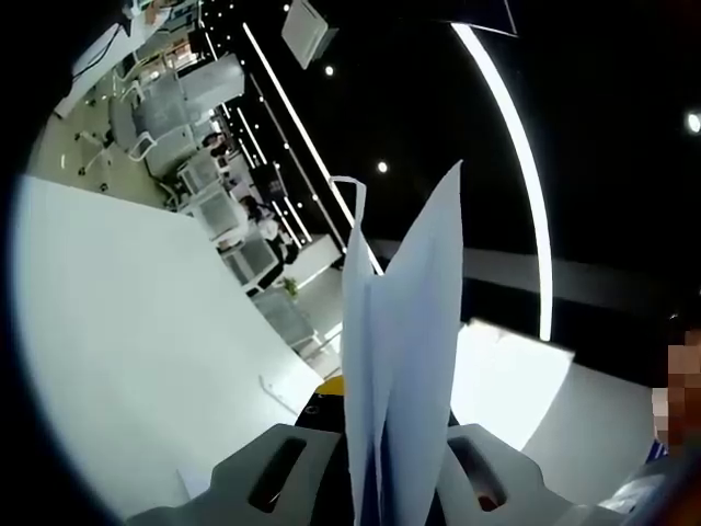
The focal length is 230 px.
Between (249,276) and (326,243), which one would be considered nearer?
(249,276)

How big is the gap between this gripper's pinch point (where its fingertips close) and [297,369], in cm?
83.0

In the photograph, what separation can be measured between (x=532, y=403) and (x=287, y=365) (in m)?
2.52

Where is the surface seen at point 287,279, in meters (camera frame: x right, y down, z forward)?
(-1.377, 0.255, 3.601)

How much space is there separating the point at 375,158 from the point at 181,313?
3.35 m

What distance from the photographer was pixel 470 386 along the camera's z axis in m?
2.38

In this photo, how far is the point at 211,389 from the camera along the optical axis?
0.744 ft

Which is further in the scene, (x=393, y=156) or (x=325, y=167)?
(x=325, y=167)

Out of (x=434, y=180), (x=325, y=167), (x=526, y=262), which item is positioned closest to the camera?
(x=526, y=262)

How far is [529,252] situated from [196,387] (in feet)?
8.88

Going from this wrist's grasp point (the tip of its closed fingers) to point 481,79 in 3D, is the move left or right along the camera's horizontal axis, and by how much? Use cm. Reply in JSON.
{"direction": "right", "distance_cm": 102.0}

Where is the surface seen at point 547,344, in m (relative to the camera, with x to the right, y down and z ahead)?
(2.214, 1.013, 2.166)

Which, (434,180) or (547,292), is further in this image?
(434,180)

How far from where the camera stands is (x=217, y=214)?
1.69m

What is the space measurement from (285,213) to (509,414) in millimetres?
6093

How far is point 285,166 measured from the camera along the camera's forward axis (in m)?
5.39

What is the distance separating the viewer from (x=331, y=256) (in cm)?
603.3

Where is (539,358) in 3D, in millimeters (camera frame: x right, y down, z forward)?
(2035, 1147, 2084)

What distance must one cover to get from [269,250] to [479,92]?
2.62 m

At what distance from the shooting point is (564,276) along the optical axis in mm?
1811

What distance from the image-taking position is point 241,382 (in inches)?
12.92

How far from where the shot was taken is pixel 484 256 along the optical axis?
2.63 m

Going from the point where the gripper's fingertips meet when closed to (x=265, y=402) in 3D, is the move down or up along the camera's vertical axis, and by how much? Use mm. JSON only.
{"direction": "down", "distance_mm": 218}

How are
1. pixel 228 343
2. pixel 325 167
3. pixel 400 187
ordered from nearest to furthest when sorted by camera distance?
pixel 228 343, pixel 400 187, pixel 325 167

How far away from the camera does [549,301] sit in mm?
1685

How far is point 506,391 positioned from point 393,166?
3246mm

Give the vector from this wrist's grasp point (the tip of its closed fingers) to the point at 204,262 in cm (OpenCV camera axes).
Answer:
(-51.1, -5.6, 44.8)
